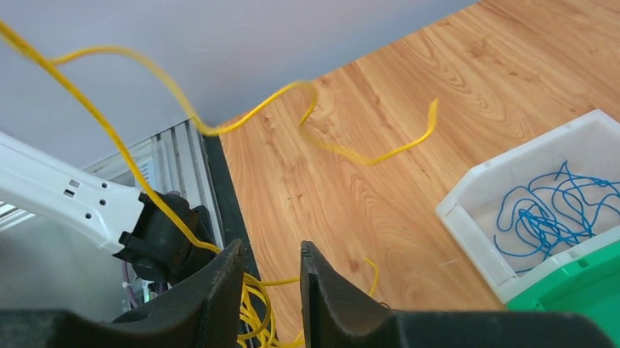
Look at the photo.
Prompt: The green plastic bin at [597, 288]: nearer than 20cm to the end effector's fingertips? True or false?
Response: False.

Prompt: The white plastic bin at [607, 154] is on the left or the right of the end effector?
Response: Right.

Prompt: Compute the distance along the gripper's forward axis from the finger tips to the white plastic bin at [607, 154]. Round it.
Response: 0.19m.

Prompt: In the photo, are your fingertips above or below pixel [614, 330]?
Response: Above.

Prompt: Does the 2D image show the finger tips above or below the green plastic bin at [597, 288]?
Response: Above.

